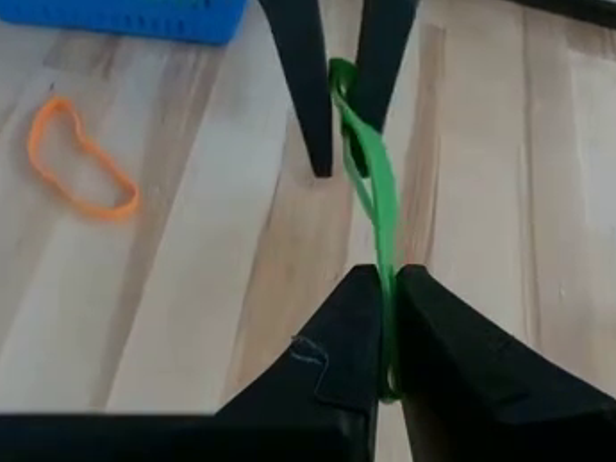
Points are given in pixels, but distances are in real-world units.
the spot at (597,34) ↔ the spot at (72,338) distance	38.2 cm.
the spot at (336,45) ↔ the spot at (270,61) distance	4.4 cm.
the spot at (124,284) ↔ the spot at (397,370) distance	19.3 cm.
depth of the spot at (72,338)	25.0 cm.
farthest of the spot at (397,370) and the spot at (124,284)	The spot at (124,284).
